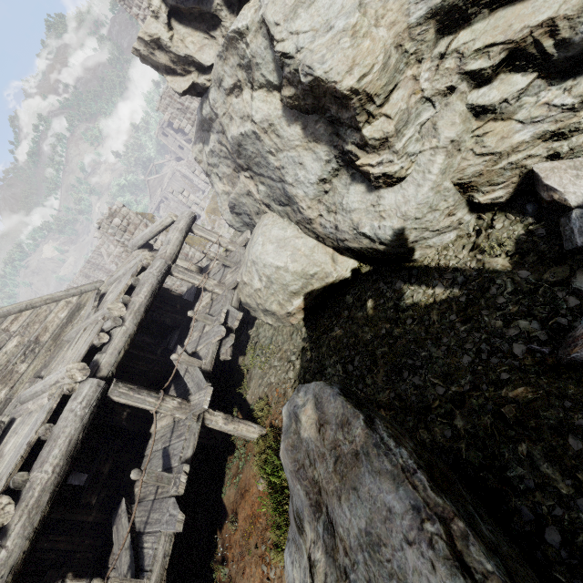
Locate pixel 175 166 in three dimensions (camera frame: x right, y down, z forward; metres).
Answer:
(-17.12, -18.46, 42.97)

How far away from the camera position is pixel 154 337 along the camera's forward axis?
41.2 feet

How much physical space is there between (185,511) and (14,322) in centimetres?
671

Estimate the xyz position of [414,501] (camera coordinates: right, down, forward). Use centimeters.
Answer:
(84, 143, 199)

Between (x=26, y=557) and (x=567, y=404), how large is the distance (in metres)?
7.84

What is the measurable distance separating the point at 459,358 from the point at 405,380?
1014 millimetres

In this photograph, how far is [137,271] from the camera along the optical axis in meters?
8.51

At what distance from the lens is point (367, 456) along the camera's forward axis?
243 centimetres

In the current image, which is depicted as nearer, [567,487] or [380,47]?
[567,487]

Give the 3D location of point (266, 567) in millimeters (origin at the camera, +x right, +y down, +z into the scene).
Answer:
(-504, 5561, 5863)

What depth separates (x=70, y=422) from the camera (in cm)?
545

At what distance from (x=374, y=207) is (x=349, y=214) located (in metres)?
0.71

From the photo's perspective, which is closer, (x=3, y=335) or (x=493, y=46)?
(x=493, y=46)

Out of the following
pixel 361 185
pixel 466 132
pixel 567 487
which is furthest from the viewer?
pixel 361 185

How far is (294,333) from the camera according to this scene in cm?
880

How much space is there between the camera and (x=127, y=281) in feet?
26.7

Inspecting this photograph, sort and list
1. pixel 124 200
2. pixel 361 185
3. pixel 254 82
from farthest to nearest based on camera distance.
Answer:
1. pixel 124 200
2. pixel 254 82
3. pixel 361 185

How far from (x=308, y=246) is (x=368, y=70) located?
425cm

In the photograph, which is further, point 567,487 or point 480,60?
point 480,60

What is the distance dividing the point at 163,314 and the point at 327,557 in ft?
31.2

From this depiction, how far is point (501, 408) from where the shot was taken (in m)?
3.99

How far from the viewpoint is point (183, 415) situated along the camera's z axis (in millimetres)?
6801

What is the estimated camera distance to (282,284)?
815 cm
